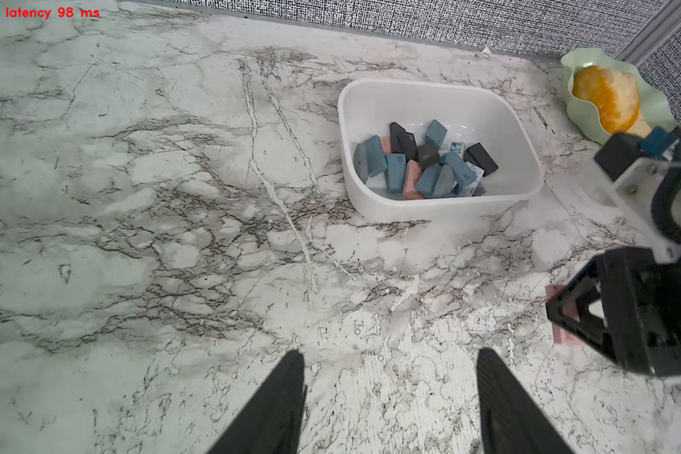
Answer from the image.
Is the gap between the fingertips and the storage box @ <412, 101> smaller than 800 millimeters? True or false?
True
